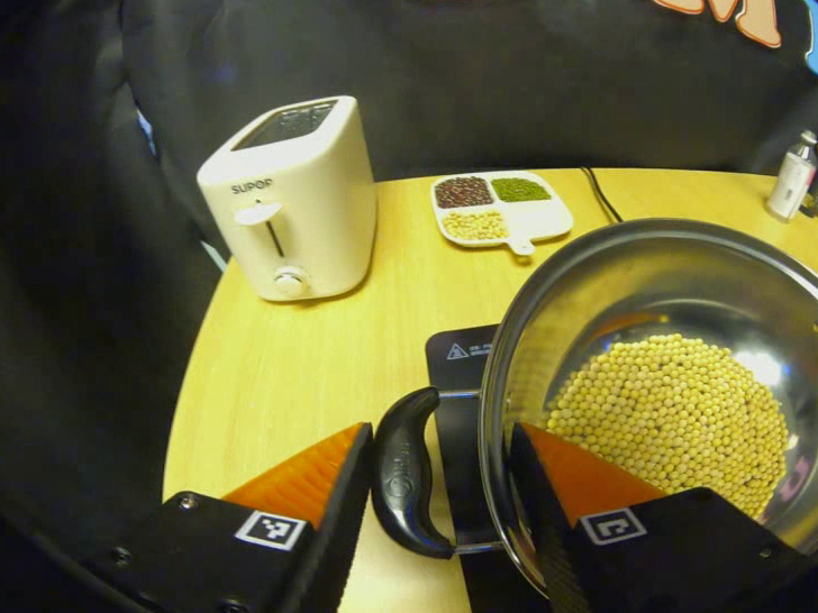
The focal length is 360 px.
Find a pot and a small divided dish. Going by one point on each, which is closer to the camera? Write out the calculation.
Pot: pixel (654, 276), depth: about 19.6 cm
Small divided dish: pixel (499, 206), depth: about 42.2 cm
Comparison: 19.6 < 42.2
Answer: pot
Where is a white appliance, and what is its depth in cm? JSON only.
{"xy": [284, 181], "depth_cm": 24.2}
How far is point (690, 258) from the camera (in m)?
0.19
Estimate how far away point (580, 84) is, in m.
0.40
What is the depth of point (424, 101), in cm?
42.3
